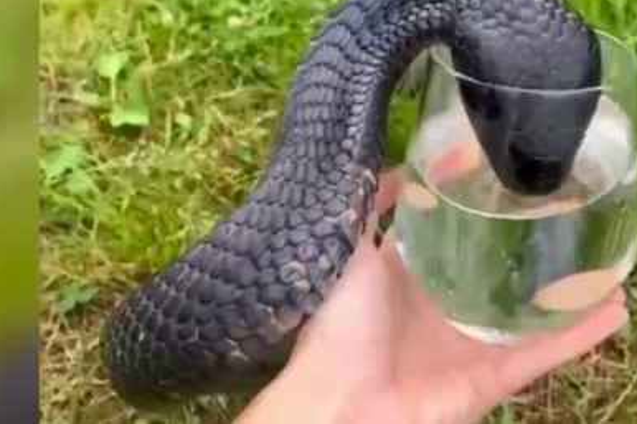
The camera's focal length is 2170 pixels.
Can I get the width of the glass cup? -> 8.8 centimeters
